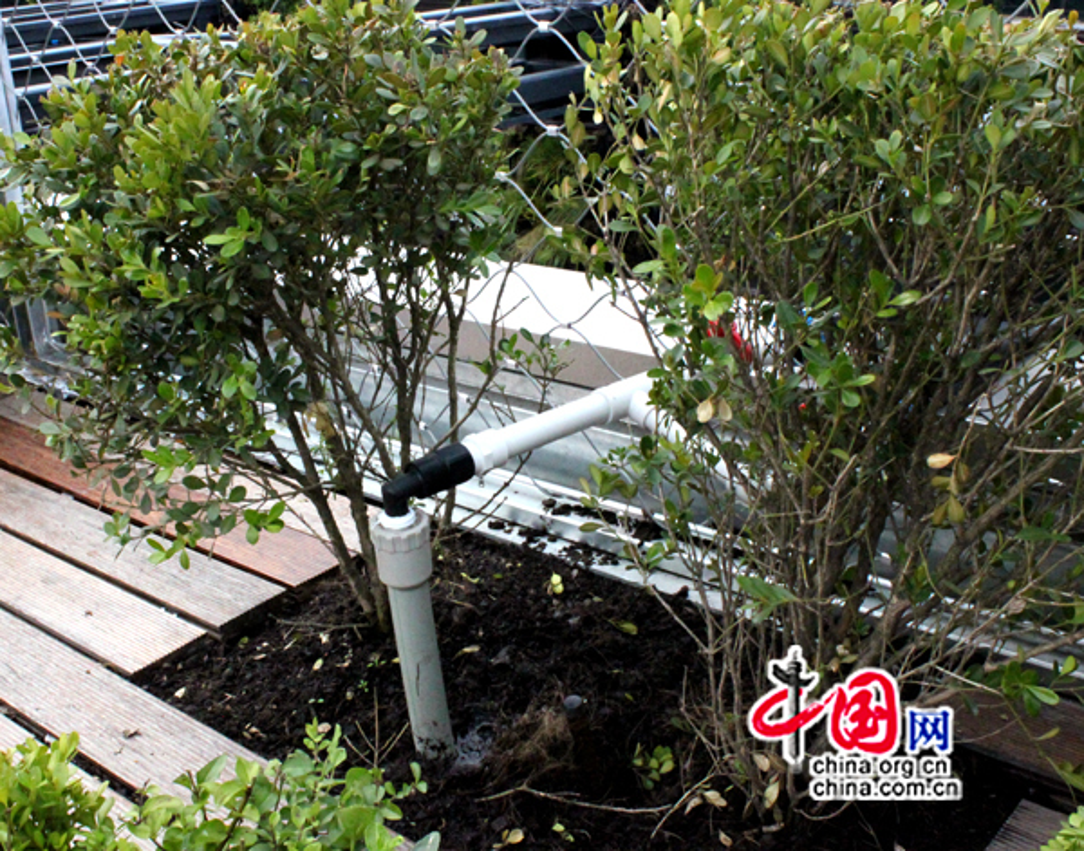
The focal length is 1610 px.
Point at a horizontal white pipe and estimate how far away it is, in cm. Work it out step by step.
Pixel: (555, 423)
Edge pixels: (472, 456), (649, 385)
Size in pixels = √((649 − 472)² + (456 − 385)²) = 191 px
True size ≈ 22.2 cm
Distance = focal length × true size / size in pixels = 1610 × 22.2 / 191 = 187.1 cm
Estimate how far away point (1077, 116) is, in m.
1.42
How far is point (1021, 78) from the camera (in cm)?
142.8
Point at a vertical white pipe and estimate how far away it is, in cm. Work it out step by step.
Pixel: (414, 627)
Edge pixels: (398, 517), (436, 757)
Size in pixels = √((436 − 398)² + (757 − 517)²) = 243 px
True size ≈ 28.1 cm
Distance = focal length × true size / size in pixels = 1610 × 28.1 / 243 = 186.2 cm
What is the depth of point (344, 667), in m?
2.14
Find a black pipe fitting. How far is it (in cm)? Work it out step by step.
Pixel: (427, 477)
Edge pixels: (383, 503), (470, 454)
Size in pixels = √((470 − 383)² + (503 − 454)²) = 100 px
True size ≈ 10.9 cm
Distance = focal length × true size / size in pixels = 1610 × 10.9 / 100 = 175.5 cm
